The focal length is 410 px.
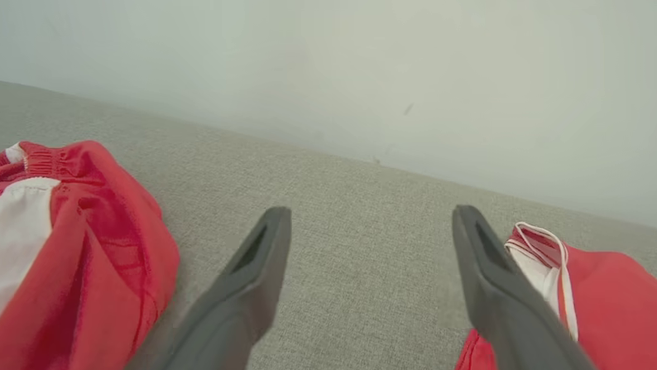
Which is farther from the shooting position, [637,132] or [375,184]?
[637,132]

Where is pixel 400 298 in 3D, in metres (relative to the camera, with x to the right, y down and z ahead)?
(0.046, 0.072, 0.259)

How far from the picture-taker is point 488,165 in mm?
540

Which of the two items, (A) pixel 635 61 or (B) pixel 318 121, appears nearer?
(A) pixel 635 61

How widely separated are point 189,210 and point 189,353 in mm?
263

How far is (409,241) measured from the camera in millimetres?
306

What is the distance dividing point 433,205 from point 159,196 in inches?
8.80

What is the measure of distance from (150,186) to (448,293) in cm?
24.4

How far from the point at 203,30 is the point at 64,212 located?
1.411 ft

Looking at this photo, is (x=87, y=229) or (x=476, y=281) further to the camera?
(x=87, y=229)

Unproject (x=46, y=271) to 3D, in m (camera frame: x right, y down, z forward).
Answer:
(-0.120, 0.037, 0.190)

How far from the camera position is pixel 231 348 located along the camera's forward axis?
7.5cm

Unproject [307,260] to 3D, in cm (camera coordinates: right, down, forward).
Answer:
(-1.4, 5.1, 28.3)

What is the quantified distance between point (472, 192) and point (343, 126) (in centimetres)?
25.0

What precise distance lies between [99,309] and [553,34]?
1.573 feet

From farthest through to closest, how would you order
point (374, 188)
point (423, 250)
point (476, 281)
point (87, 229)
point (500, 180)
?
point (500, 180)
point (374, 188)
point (423, 250)
point (87, 229)
point (476, 281)

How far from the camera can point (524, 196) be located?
546mm

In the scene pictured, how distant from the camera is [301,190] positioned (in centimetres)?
35.7

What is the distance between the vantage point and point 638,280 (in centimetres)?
23.6

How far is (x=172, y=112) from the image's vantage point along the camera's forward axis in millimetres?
676

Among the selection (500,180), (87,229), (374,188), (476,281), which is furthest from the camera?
(500,180)

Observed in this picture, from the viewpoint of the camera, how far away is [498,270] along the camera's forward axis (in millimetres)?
80

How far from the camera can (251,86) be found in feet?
1.973
